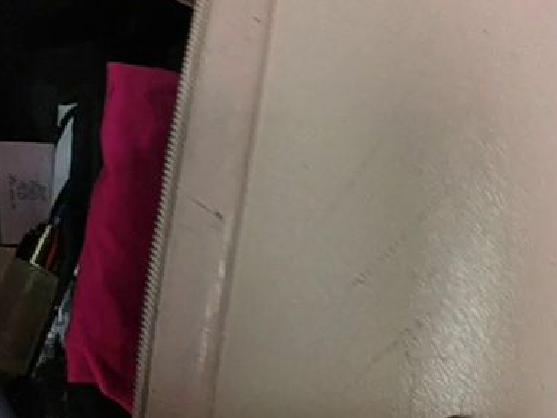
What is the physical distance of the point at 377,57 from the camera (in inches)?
3.75

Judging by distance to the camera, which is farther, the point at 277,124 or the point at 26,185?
the point at 26,185

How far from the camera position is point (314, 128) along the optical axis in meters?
0.09

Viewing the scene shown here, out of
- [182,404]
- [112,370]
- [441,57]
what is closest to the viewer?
[182,404]

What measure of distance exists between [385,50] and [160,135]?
9.58 inches

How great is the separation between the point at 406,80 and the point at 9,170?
0.31 meters

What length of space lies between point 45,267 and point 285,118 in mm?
270

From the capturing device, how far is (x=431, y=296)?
97 millimetres

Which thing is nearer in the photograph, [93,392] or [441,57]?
[441,57]

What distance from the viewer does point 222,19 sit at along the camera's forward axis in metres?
0.09

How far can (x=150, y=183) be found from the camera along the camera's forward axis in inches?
12.12

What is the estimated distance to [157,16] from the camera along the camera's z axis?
374mm

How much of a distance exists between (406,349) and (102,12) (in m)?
0.34

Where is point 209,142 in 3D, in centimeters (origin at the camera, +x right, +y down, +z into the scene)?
(-1.2, -1.1, 8.3)

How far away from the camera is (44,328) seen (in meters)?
0.29

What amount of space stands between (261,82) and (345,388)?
5.8 cm

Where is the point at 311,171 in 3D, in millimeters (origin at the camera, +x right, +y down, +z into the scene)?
(6, -7, 88)

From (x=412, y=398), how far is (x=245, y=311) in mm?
41

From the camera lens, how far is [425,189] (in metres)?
0.10

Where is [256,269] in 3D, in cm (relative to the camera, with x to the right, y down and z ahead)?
(-0.4, 1.0, 8.3)

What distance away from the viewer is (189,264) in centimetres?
8.1

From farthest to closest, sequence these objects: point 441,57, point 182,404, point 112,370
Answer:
point 112,370, point 441,57, point 182,404

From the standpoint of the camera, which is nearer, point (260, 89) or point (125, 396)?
point (260, 89)
